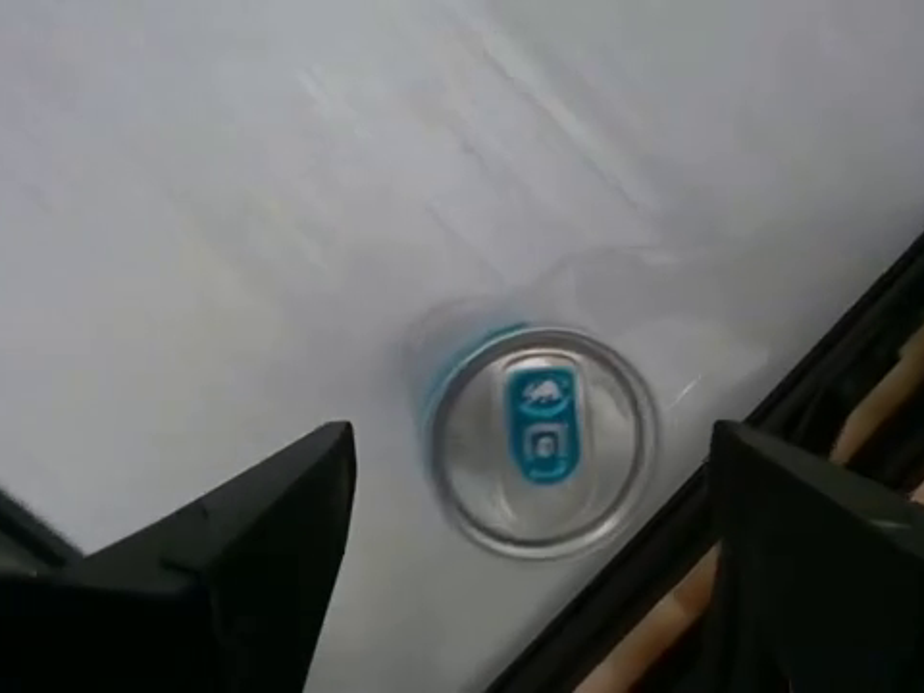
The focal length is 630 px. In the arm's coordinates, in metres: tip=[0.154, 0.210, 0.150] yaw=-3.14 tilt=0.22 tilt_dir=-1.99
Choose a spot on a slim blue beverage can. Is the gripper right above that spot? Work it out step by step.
Slim blue beverage can: pixel (539, 443)
Spot straight below the gripper: (519, 409)
Gap right in the image ≈ 0.004 m
Gap up in the image ≈ -0.008 m
Image right, in the arm's axes = (cos(yaw), sin(yaw)) = (cos(-3.14), sin(-3.14)) = (-1.000, -0.002)
Image up, in the arm's axes = (-sin(yaw), cos(yaw)) = (0.002, -1.000)
Move = gap right × image right + gap up × image up = 0.004 × (-1.000, -0.002) + (-0.008) × (0.002, -1.000) = (-0.004, 0.008) m
Target = tip + move = (0.154, 0.210) + (-0.004, 0.008) = (0.150, 0.218) m
Distance to move = √((-0.004)² + 0.008²) = 0.009 m
Lined up (within 0.02 m)? 0.009 < 0.02, so yes
